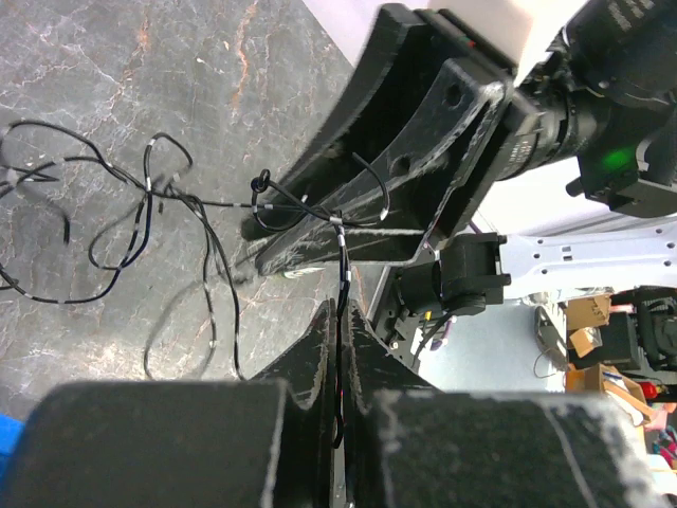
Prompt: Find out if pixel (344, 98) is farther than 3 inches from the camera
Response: Yes

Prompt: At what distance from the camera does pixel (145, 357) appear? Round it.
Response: That's 0.32 meters.

